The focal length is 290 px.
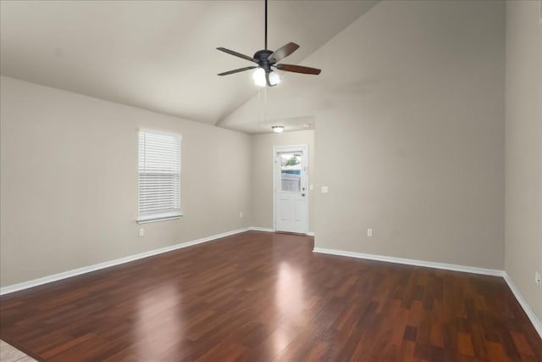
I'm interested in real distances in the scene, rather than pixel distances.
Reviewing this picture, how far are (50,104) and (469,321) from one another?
5.32m

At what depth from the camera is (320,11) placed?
14.5 ft

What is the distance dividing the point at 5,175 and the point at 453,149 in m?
5.76

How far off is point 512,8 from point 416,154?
2.03 meters

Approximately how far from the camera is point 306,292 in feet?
11.0

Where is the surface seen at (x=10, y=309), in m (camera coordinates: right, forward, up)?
(-2.63, 2.96, -1.30)

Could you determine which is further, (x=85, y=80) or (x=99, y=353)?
(x=85, y=80)

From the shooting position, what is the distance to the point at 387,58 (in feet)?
15.3

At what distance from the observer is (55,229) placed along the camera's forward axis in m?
3.84

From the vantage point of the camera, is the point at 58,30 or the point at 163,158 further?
the point at 163,158

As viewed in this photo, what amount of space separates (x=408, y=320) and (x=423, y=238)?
2055 mm

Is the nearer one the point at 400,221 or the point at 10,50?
the point at 10,50

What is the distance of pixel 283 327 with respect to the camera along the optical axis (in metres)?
2.56

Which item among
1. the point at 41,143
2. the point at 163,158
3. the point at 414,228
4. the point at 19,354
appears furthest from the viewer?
the point at 163,158

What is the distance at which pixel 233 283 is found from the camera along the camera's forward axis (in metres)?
3.69

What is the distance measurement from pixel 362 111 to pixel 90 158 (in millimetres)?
4255

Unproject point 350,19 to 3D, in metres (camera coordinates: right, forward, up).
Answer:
(1.30, 4.82, 2.65)

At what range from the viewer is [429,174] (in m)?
4.36

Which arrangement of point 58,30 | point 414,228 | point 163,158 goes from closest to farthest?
1. point 58,30
2. point 414,228
3. point 163,158

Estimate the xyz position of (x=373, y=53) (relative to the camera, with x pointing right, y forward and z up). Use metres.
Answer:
(1.66, 4.76, 2.06)

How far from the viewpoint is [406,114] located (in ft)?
14.8

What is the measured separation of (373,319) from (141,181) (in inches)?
161

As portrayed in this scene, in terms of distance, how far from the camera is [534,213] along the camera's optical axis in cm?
265
